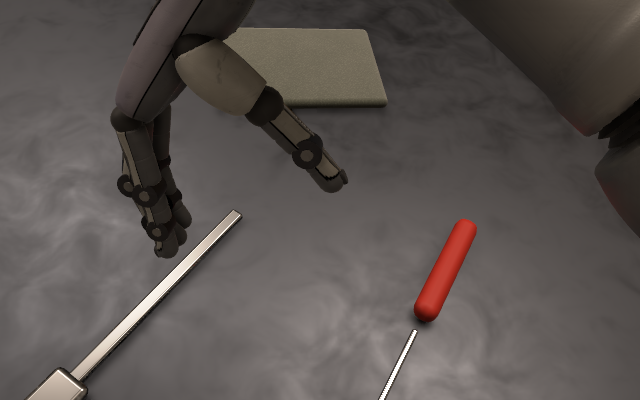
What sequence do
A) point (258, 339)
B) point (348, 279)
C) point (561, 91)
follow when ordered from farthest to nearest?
point (348, 279)
point (258, 339)
point (561, 91)

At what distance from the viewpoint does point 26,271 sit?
19.15 inches

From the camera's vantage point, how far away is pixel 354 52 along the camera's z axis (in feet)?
2.367

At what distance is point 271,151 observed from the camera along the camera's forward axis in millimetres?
612

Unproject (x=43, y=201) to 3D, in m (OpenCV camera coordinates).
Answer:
(-0.285, 0.002, 0.536)

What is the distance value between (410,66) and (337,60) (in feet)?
0.361

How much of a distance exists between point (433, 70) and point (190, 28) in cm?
57.7

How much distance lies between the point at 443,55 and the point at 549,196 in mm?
272

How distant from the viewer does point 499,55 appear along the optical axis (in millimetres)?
779

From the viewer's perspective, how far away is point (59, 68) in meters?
0.661

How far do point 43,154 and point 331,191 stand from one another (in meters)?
0.452

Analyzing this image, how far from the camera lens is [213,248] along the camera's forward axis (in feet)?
1.715

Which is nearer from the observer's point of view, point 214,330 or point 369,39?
point 214,330

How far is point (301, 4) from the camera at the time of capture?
807 mm

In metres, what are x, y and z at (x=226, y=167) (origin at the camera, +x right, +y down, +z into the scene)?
(-0.106, -0.037, 0.589)

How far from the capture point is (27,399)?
16.09 inches

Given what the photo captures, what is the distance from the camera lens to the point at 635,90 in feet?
0.422

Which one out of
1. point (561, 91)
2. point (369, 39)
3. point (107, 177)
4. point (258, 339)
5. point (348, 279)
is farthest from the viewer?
point (369, 39)

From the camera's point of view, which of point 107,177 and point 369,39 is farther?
point 369,39

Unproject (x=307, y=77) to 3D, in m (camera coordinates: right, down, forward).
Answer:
(-0.016, -0.160, 0.678)

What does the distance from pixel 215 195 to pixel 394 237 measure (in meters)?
0.198

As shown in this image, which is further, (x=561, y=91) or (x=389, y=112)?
(x=389, y=112)

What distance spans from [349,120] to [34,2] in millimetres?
485
